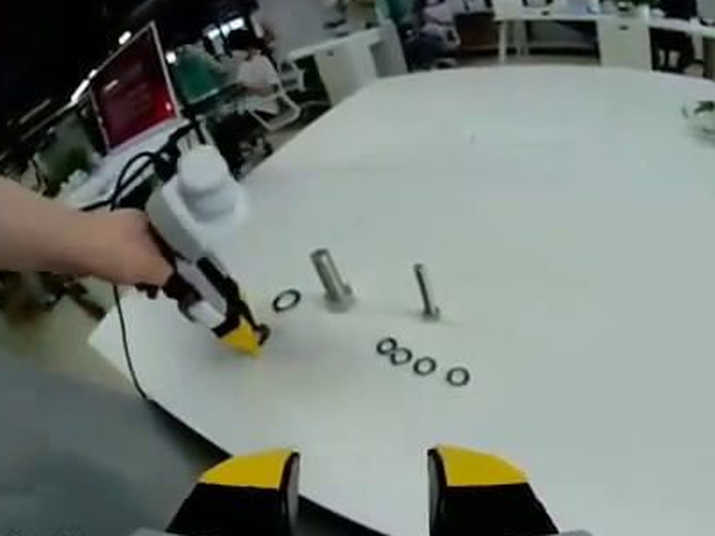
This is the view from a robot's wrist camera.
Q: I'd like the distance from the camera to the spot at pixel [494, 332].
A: The spot at pixel [494, 332] appears at a camera distance of 30 cm.
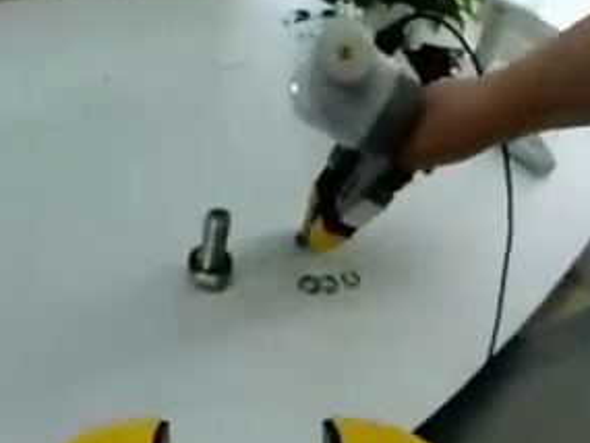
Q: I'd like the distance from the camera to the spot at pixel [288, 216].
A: The spot at pixel [288, 216] appears at a camera distance of 44 cm.
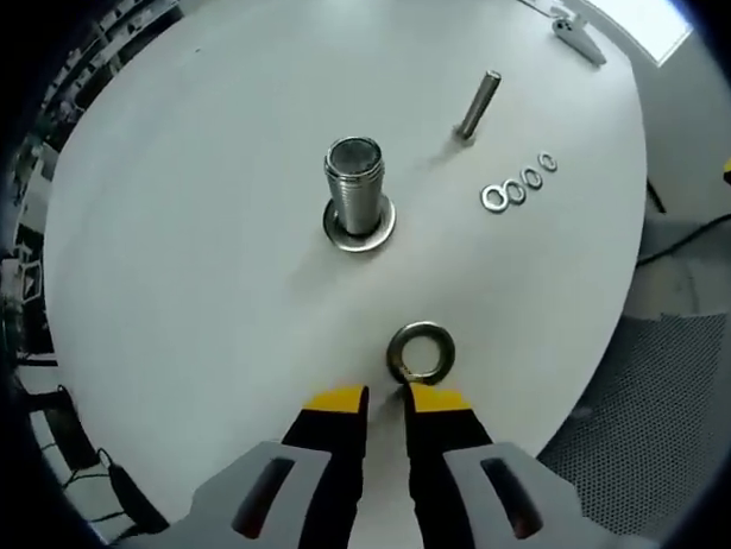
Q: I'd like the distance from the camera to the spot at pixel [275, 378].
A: The spot at pixel [275, 378] appears at a camera distance of 12 cm.
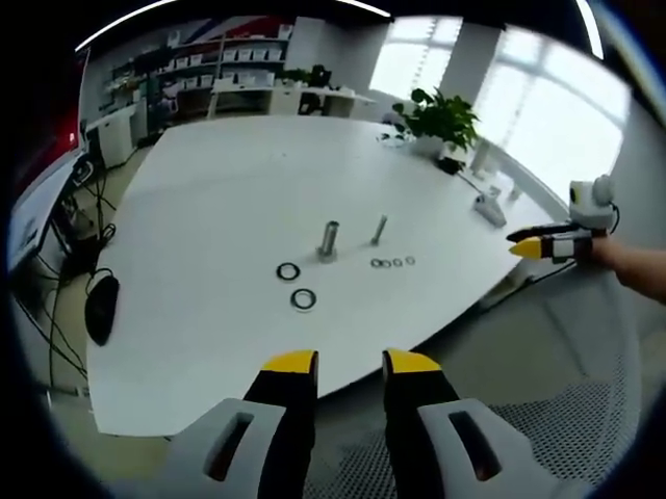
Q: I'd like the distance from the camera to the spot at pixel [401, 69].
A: The spot at pixel [401, 69] appears at a camera distance of 260 cm.
